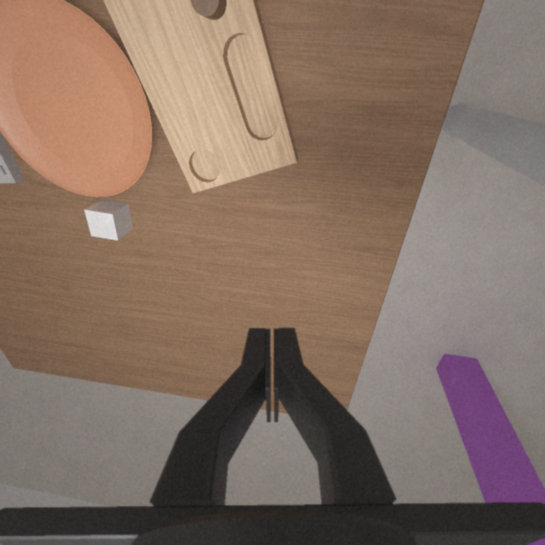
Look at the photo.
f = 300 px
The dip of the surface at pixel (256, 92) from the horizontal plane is 0 deg.
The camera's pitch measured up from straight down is 35 deg.
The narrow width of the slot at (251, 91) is 36 mm.
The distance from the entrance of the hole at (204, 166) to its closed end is 11 mm.
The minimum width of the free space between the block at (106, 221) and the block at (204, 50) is 112 mm.
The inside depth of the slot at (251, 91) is 16 mm.
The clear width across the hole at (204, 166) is 39 mm.
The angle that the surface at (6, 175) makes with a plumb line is 85 deg.
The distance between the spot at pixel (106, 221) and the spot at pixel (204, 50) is 243 mm.
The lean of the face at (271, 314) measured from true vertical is 90 deg.
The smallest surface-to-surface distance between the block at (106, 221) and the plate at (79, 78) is 10 mm.
